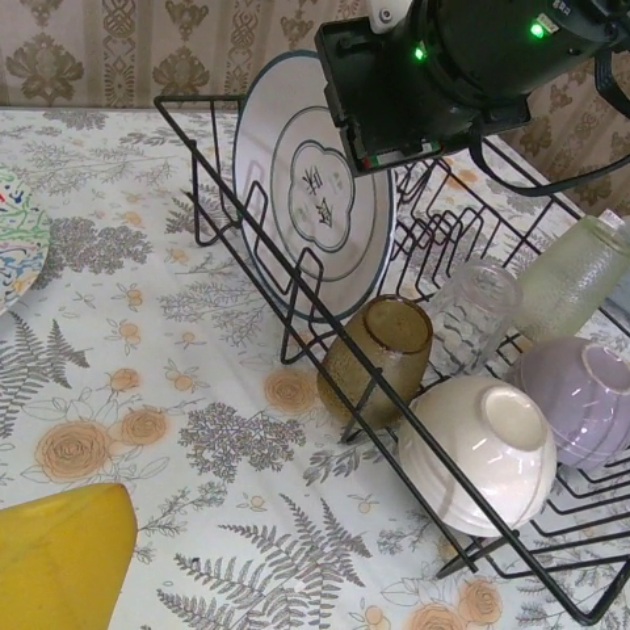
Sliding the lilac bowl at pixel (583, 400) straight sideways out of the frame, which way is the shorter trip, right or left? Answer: right
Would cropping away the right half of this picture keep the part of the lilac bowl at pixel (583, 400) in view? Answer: no
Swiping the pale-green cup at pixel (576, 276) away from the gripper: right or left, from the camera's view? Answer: right
